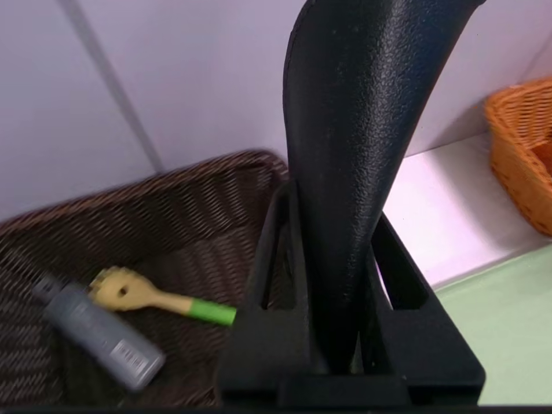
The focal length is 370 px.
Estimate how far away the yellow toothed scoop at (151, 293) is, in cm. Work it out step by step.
True size ≈ 12.7 cm
Endpoints: (90, 285), (215, 302)
Size in pixels = √((215 - 90)² + (302 - 285)²) = 126 px
Depth = focal length × true size / size in pixels = 370 × 12.7 / 126 = 37.3 cm
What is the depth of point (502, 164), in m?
0.427
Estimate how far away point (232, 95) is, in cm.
29.8
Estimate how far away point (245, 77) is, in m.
0.287
